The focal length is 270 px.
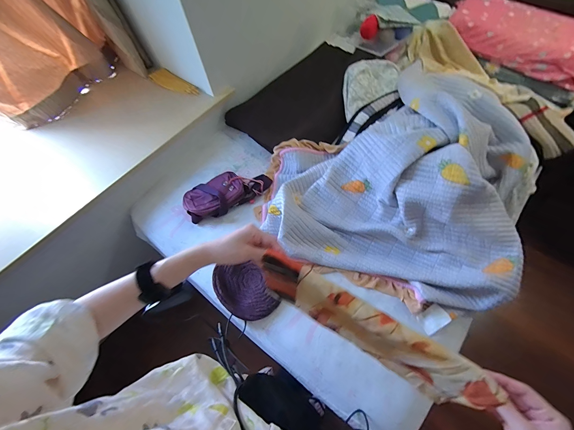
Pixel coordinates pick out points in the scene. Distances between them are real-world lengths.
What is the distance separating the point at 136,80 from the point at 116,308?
1299 mm

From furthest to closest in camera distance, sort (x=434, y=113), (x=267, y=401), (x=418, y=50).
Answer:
1. (x=418, y=50)
2. (x=434, y=113)
3. (x=267, y=401)

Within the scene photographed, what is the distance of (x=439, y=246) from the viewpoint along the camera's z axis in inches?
32.39

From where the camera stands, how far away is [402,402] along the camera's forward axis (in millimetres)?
689

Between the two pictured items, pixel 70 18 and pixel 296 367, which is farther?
pixel 70 18

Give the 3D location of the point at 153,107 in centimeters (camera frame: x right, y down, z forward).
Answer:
(-67.5, -54.4, 134.4)

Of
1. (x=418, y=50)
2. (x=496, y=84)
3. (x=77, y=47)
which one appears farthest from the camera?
(x=418, y=50)

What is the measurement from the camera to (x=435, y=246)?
82.5 cm

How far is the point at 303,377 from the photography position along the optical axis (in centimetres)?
76.8

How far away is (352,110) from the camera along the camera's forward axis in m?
1.122

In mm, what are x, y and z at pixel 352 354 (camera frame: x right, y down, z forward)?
(188, 399, 760)

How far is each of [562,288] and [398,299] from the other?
164.0cm

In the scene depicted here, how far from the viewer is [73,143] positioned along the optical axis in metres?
1.275

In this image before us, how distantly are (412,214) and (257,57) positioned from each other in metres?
0.923

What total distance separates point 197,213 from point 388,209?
0.670 metres

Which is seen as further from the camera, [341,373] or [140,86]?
[140,86]

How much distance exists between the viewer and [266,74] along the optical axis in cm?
124.4

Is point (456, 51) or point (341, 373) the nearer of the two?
point (341, 373)

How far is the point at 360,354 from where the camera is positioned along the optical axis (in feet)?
2.489

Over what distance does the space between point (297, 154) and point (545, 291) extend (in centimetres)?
196.3

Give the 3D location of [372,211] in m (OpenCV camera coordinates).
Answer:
(0.291, -0.010, 0.910)

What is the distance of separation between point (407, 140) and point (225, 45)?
0.802 m

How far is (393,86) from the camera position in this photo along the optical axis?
1.143m
